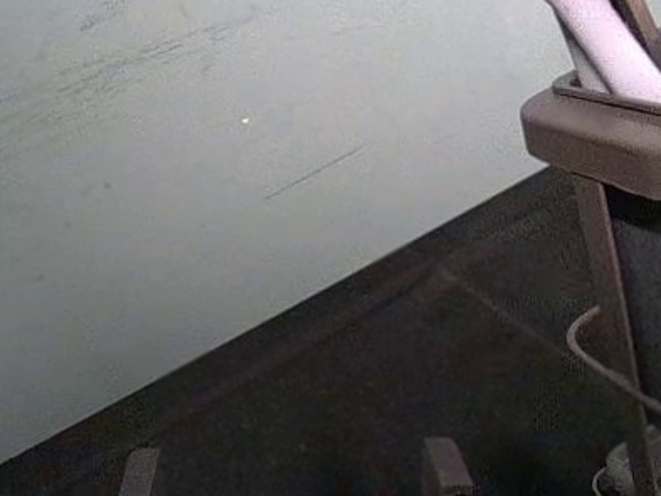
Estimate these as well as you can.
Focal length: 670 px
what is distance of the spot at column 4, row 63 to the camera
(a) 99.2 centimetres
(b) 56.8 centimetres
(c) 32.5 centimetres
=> b
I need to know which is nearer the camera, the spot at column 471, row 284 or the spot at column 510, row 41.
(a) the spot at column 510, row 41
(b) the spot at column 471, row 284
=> b
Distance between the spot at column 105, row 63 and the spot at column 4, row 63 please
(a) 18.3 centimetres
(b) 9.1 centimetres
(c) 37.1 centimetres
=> b
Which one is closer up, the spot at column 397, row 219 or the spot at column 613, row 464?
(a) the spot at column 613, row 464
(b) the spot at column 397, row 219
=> a
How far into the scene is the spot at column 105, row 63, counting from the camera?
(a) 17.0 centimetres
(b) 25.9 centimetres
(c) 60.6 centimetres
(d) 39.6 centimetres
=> c
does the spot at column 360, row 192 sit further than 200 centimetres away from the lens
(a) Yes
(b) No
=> b
